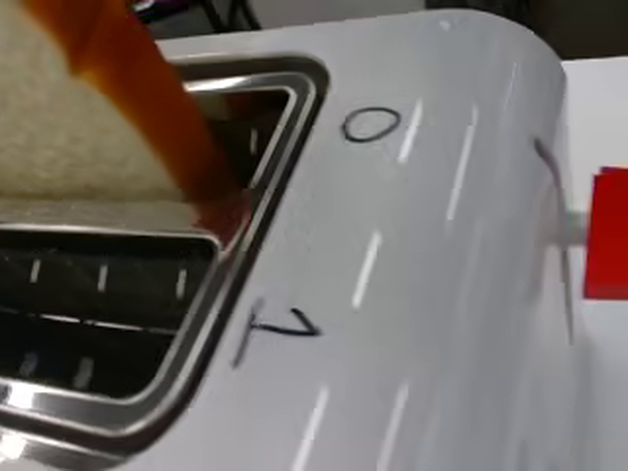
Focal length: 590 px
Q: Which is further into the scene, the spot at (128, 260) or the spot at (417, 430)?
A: the spot at (128, 260)
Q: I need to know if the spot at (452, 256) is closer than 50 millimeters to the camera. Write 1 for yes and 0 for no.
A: 0
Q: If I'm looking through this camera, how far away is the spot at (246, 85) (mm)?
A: 158 millimeters
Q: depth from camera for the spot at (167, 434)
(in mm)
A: 105 millimeters
